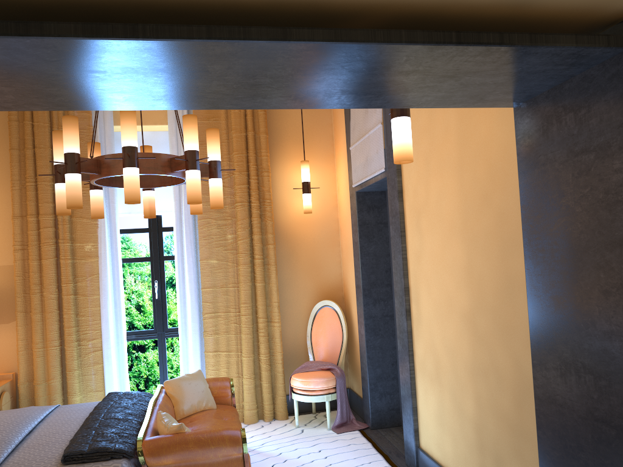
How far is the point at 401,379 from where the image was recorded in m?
4.01

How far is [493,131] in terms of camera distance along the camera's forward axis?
2637 mm

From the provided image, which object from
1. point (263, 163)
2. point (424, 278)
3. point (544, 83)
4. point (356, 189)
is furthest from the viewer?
point (263, 163)

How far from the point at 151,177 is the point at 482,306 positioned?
2.38 m

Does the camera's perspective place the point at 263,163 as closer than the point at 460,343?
No

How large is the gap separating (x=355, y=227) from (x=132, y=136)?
8.07 feet

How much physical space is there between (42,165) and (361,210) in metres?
2.96

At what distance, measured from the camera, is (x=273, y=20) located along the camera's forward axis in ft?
4.59

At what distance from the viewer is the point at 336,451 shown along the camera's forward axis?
4355 mm

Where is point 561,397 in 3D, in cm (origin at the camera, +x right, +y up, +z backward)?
(87, -54, -189)

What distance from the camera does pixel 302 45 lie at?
4.41ft

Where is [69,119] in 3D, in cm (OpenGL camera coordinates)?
(-138, 72, -308)

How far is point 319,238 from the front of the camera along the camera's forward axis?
5.66 m

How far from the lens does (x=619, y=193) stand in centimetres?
157

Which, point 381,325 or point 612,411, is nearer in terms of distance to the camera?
point 612,411

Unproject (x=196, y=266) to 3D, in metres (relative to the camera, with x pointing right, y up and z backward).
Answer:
(-1.14, -0.22, -5.35)

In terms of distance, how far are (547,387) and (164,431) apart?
2.19 meters

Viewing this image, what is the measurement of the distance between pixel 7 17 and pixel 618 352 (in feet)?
6.19

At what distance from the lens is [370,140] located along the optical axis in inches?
172

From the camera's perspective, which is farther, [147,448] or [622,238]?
[147,448]

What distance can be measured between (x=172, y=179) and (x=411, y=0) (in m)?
2.71

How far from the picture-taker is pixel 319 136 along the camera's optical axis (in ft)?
18.7

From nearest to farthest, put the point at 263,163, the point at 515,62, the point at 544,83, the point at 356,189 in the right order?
the point at 515,62, the point at 544,83, the point at 356,189, the point at 263,163
